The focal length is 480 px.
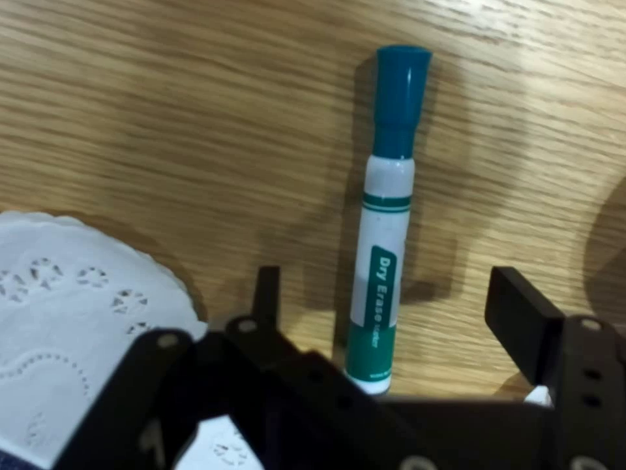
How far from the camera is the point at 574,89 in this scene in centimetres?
17.1

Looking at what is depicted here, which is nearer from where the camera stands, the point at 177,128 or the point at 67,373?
the point at 177,128

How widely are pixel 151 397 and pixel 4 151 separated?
0.393ft

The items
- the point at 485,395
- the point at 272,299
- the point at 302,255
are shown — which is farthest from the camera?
the point at 485,395

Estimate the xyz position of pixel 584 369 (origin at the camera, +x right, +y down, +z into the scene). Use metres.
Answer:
(0.054, 0.027, 0.098)

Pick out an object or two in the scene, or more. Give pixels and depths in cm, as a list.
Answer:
- white doily [38, 333]: 18.7 cm
- table [167, 130]: 16.4 cm
- marker [382, 241]: 17.0 cm

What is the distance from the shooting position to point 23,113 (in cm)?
15.8

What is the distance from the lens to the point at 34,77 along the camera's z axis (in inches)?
6.08

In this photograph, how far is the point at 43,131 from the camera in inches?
6.33

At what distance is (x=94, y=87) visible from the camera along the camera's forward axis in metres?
0.157

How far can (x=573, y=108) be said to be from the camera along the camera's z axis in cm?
17.3

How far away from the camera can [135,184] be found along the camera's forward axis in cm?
17.0

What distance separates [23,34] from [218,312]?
117mm

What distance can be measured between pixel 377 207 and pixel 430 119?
37mm

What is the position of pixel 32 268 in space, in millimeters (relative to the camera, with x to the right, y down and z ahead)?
(-104, 13, 174)

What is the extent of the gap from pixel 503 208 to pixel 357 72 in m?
0.076

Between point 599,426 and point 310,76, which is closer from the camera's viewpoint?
point 599,426

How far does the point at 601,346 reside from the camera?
0.112 meters
